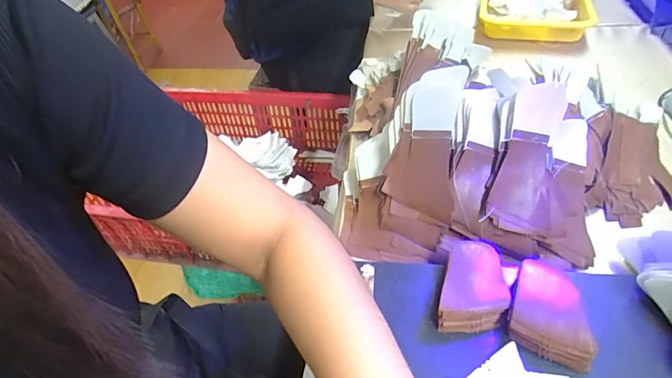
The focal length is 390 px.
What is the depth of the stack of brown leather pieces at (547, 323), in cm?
34.3
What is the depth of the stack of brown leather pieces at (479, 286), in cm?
37.0
